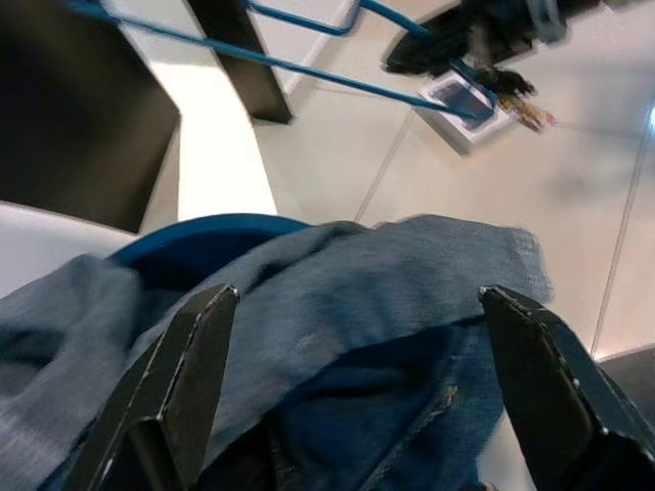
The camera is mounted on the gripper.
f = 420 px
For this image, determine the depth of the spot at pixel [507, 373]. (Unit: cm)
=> Somewhere near 9.8 centimetres.
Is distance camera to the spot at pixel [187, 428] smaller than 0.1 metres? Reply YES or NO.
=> YES.
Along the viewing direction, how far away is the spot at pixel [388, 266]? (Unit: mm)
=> Its depth is about 173 millimetres.
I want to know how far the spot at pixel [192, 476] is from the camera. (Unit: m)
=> Looks like 0.086 metres.
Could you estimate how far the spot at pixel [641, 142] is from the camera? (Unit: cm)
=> Roughly 85.4 centimetres.
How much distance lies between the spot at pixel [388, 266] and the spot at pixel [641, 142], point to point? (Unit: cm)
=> They're about 94.3 centimetres apart.
